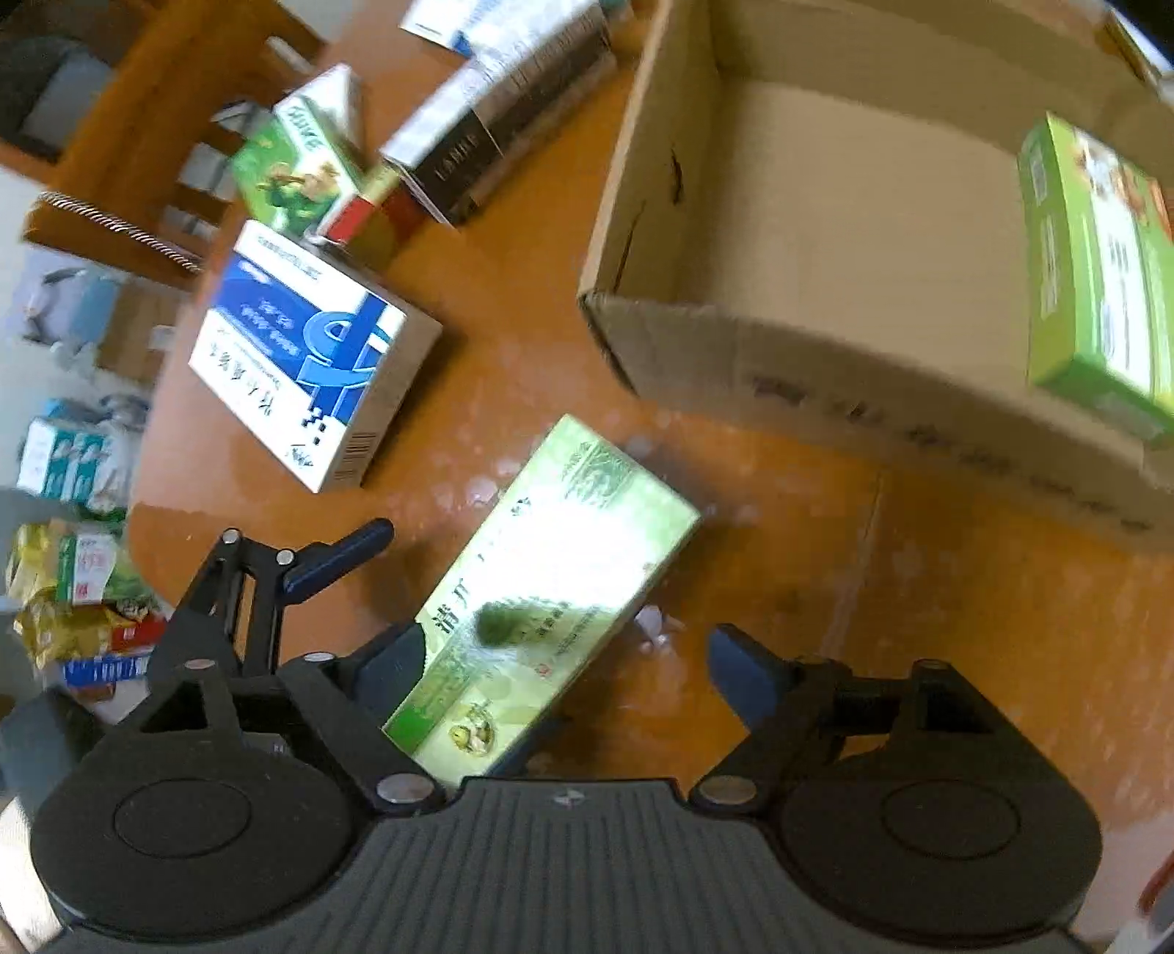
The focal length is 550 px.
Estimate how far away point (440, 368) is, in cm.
26.8
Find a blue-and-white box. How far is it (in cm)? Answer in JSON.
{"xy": [312, 356], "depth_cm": 23.7}
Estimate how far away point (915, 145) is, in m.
0.206
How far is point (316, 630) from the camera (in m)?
0.277
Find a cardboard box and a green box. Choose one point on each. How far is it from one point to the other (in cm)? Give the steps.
Cardboard box: at (569, 555), depth: about 16.5 cm
Green box: at (295, 170), depth: about 27.2 cm
Difference across the image: about 29.0 cm
Depth difference = 27.2 - 16.5 = 10.7 cm
Total distance = sqrt(difference across the image^2 + depth difference^2) = sqrt(29.0^2 + 10.7^2) = 30.9 cm
